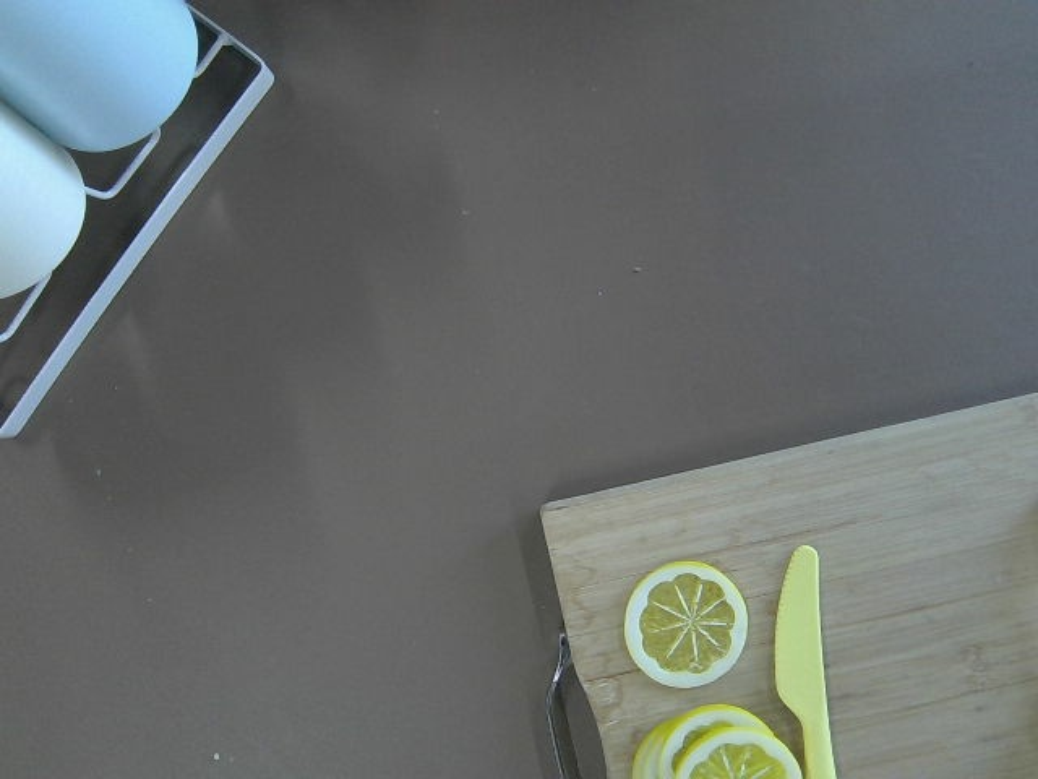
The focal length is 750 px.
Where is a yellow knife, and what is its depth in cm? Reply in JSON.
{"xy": [798, 624], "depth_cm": 35.4}
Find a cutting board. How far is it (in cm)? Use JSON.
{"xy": [917, 512], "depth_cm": 35.8}
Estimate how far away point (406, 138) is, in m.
0.38
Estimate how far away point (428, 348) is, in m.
0.38
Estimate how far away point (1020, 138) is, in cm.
37.8
